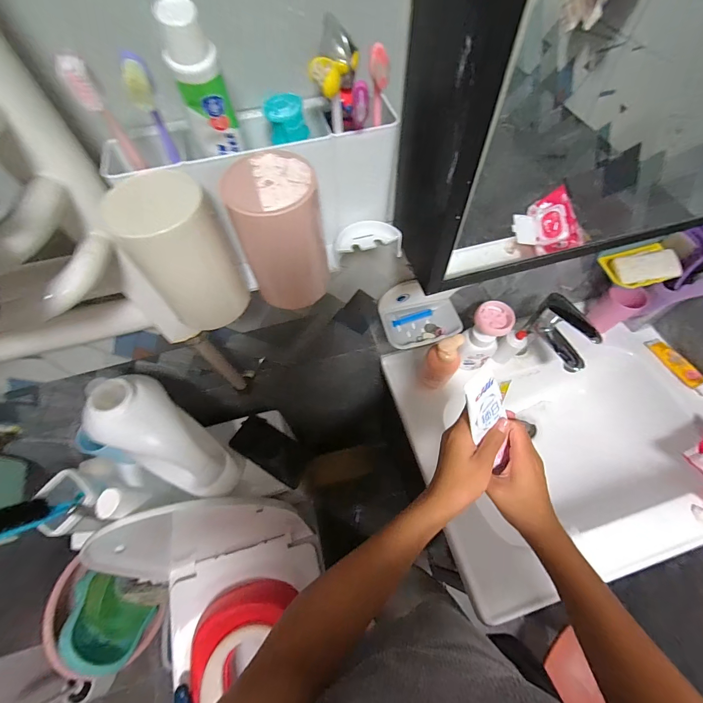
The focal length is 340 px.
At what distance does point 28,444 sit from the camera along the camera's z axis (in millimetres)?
583

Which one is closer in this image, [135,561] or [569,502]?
[569,502]

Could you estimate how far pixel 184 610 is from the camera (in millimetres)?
784

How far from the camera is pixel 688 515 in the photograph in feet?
1.824

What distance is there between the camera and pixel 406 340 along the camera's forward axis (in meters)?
0.570

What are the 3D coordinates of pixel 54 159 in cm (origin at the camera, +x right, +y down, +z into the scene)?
(-19.4, -12.5, 22.1)

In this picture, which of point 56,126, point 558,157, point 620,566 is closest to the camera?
point 56,126

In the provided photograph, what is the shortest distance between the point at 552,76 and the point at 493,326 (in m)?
0.716

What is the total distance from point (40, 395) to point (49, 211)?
1.432 ft

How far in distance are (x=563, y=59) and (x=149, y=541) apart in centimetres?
162.0

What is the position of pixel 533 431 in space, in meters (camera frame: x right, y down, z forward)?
(0.420, 0.184, 0.783)

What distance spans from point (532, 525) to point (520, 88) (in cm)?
106.1

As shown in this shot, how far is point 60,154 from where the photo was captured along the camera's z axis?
222 millimetres

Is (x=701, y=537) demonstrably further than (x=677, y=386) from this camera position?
No

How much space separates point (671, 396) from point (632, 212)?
1.254 feet

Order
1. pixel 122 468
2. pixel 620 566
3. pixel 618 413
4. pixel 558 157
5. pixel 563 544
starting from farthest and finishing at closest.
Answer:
pixel 558 157 → pixel 618 413 → pixel 122 468 → pixel 620 566 → pixel 563 544

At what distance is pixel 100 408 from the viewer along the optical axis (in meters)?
0.435

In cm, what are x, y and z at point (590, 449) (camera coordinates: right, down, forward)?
(52.1, 21.3, 73.9)

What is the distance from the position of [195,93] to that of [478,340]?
560 millimetres

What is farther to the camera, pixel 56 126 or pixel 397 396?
pixel 397 396

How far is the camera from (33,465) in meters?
0.605

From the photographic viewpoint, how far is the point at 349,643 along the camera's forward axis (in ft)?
1.037

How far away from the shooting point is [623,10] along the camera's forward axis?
0.635 metres
